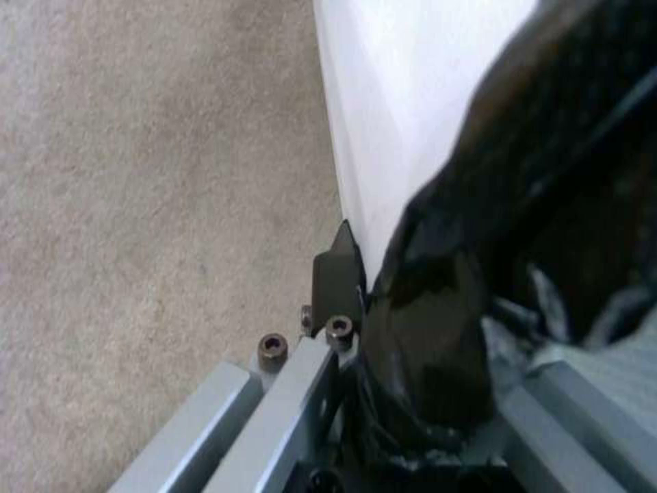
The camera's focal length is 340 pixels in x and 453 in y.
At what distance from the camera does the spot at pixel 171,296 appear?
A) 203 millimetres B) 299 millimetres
B
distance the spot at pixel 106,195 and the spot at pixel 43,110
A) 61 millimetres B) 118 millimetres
A
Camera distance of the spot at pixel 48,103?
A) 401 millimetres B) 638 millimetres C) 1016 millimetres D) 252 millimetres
D
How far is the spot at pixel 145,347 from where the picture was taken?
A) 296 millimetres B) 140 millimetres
A
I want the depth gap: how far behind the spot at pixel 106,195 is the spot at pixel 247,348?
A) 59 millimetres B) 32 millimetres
A
